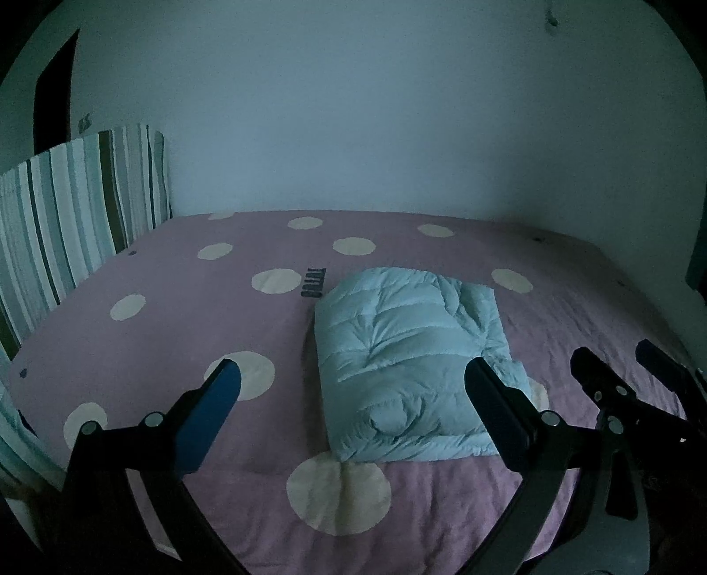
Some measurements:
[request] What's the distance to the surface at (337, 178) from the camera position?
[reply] Around 90.5 cm.
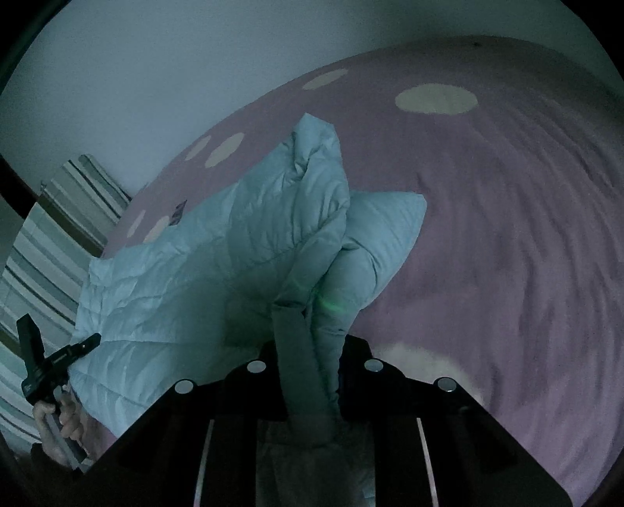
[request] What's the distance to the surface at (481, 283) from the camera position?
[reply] Around 11.2 cm.
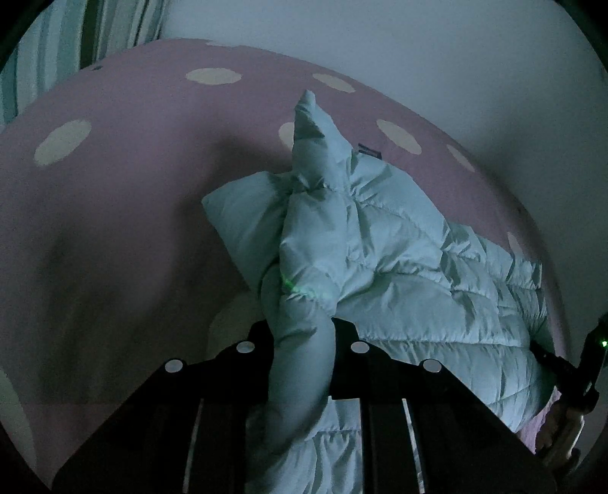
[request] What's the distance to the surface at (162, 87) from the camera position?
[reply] Around 28.6 cm.
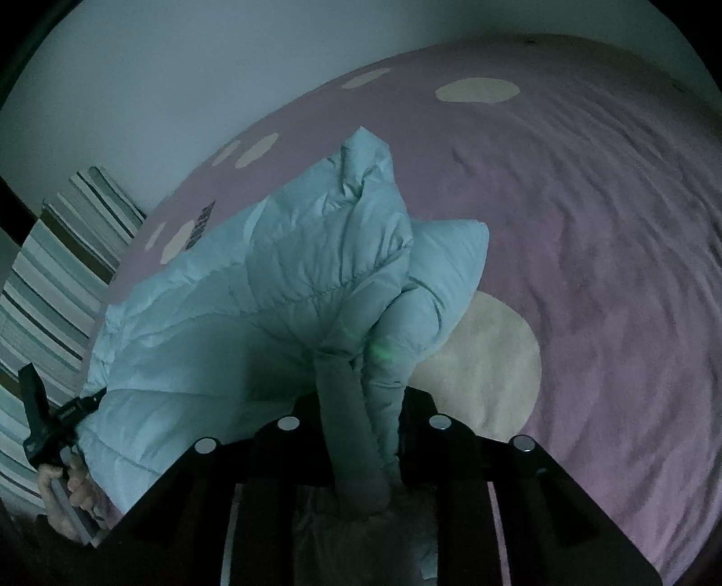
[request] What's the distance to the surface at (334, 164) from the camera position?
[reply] Around 17.2 cm.
